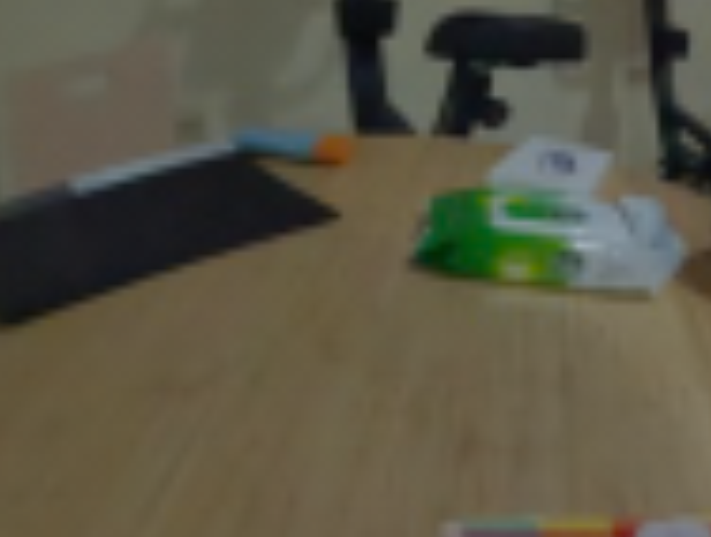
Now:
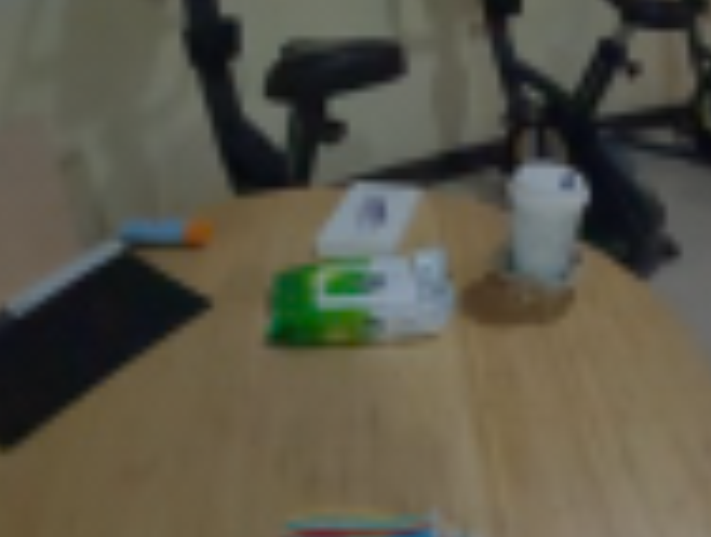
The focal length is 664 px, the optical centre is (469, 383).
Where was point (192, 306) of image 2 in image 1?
[312, 214]
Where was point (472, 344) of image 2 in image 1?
[698, 316]
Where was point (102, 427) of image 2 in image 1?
[147, 321]
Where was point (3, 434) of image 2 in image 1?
[7, 310]
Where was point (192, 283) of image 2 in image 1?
[317, 194]
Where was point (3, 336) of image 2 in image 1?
[52, 210]
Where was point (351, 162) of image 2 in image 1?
hidden
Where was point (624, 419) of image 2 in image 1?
out of view
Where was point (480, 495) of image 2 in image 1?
out of view
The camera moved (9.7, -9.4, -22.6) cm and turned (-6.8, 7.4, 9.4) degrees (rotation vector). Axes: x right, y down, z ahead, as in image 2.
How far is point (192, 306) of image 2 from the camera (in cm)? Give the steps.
In image 1: (312, 214)
Lens distortion: too large to triangulate
Estimated depth ≈ 76.3 cm
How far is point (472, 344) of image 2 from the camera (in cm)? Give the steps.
In image 1: (698, 316)
Lens distortion: too large to triangulate
Estimated depth ≈ 74.0 cm
